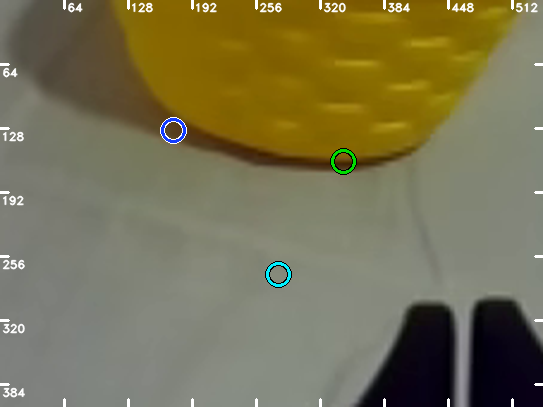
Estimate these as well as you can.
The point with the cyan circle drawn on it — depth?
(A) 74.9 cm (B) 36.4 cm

(B)

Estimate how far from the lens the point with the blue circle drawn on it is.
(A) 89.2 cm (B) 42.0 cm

(B)

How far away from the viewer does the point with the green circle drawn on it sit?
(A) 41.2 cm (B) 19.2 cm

(A)

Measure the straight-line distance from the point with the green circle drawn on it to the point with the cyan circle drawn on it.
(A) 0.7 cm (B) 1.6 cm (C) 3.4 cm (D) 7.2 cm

(D)

